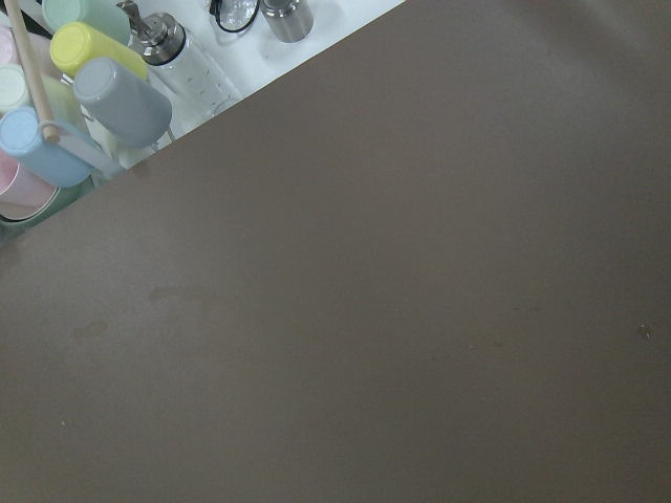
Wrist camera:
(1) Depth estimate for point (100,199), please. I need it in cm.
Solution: 52.4 cm or so.
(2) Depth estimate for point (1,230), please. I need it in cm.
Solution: 62.2 cm or so.
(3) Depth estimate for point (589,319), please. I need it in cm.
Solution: 38.1 cm or so.
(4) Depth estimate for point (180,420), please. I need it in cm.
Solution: 44.5 cm or so.
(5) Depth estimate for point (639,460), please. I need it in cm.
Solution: 35.0 cm or so.
